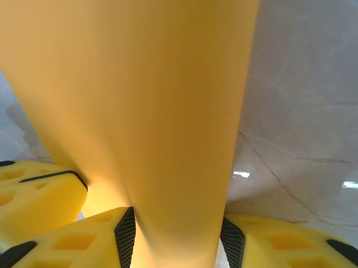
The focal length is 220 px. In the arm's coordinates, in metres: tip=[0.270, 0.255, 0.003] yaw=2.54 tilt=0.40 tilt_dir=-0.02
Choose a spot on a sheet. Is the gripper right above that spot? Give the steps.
Sheet: at (140, 112)
Where the gripper would land: (179, 217)
Gap right in the picture ≈ -0.012 m
Gap up in the picture ≈ 0.051 m
Picture right, in the arm's axes = (cos(yaw), sin(yaw)) = (cos(2.54), sin(2.54)) = (-0.824, 0.566)
Picture up, in the arm's axes = (-sin(yaw), cos(yaw)) = (-0.566, -0.824)
Move = gap right × picture right + gap up × picture up = -0.012 × (-0.824, 0.566) + 0.051 × (-0.566, -0.824) = (-0.019, -0.049) m
New position = tip + move = (0.270, 0.255) + (-0.019, -0.049) = (0.251, 0.206) m
Length of the move = √((-0.019)² + (-0.049)²) = 0.053 m
Lined up (within 0.02 m)? 0.053 ≥ 0.02, so no
